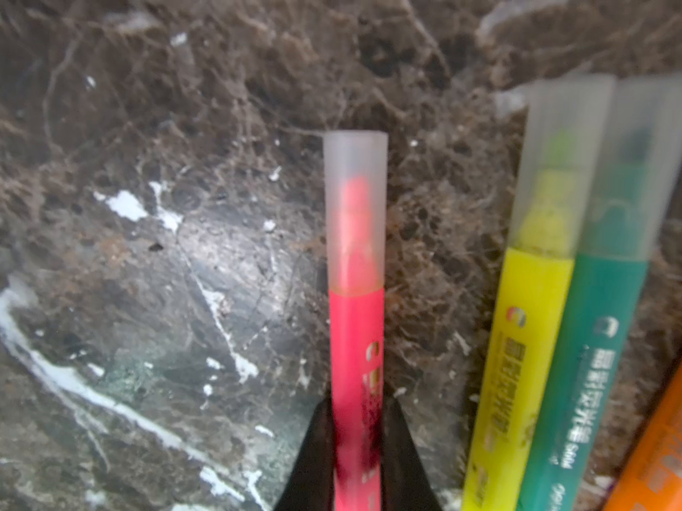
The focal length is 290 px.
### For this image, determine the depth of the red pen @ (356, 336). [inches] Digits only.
2.9

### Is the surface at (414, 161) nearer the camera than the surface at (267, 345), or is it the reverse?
surface at (414, 161)

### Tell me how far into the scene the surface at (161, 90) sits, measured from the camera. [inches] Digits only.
3.0

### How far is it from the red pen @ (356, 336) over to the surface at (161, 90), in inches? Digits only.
3.0

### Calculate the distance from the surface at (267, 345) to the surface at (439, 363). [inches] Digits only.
2.2

